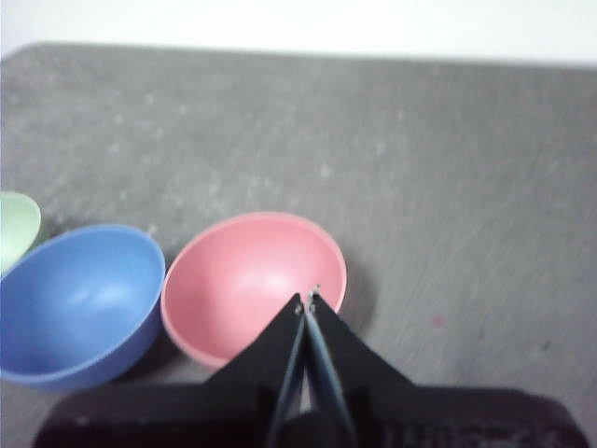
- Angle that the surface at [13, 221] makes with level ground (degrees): 61
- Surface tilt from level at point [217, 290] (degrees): 52
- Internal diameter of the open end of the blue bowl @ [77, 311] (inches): 5.4
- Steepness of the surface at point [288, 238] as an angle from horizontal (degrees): 69
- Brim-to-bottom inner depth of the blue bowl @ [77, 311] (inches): 2.6
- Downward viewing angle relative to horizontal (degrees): 46
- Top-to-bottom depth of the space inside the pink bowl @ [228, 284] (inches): 2.6
